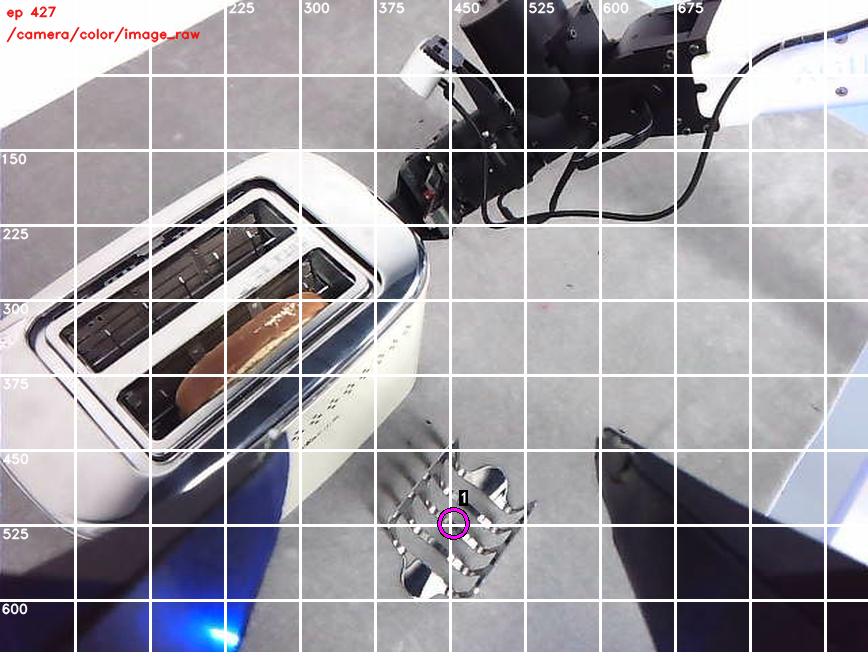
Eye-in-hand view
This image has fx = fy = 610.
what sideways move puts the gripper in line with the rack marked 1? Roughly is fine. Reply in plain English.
Best guess: 7 mm right.
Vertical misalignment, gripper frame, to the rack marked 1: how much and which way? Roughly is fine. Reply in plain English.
Approximately 241 mm down.
